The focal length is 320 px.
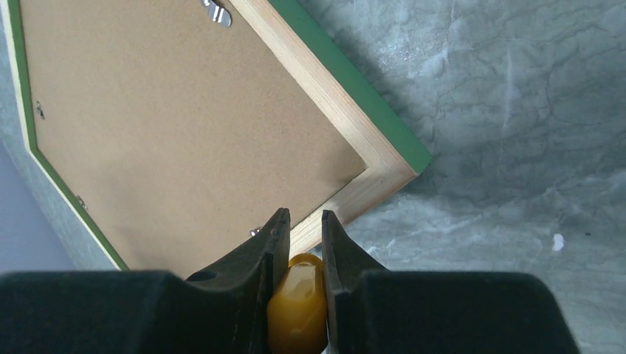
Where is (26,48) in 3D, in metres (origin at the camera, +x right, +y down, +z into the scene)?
(-0.296, -0.129, 0.321)

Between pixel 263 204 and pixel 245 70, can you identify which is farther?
pixel 263 204

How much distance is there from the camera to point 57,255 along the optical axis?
0.680 meters

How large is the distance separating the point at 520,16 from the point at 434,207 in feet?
0.264

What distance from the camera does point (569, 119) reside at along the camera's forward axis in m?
0.105

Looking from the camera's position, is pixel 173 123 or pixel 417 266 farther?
pixel 173 123

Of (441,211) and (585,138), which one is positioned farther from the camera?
(441,211)

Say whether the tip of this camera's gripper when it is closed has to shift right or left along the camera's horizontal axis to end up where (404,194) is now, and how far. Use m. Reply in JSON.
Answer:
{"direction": "right", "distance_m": 0.046}

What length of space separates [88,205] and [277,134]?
14.46 inches

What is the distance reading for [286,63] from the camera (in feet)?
0.436

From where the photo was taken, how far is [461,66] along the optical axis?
0.117 meters

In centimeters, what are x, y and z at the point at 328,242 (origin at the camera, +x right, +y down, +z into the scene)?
(0.3, 2.1, 9.9)

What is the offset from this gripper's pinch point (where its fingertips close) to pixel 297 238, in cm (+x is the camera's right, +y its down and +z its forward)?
(-0.6, 1.7, 3.0)

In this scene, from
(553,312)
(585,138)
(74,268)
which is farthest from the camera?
(74,268)

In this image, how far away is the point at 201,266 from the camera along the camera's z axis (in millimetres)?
289

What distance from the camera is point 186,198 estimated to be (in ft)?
0.827

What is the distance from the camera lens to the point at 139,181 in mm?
288

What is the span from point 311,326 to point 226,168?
0.475 feet

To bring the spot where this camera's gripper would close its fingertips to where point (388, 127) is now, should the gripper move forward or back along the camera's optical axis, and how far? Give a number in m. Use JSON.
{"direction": "back", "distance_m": 0.020}

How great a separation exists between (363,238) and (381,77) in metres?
0.088

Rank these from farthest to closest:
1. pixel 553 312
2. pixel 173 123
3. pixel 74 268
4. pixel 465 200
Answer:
pixel 74 268, pixel 173 123, pixel 465 200, pixel 553 312

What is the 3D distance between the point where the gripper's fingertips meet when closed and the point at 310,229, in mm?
24

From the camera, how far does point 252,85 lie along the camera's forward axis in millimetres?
166

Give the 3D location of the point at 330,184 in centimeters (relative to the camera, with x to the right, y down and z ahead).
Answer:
(0.6, 0.4, 16.2)

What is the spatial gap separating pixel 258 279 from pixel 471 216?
0.105 metres

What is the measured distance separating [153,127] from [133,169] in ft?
0.238

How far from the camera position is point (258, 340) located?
6.7 centimetres
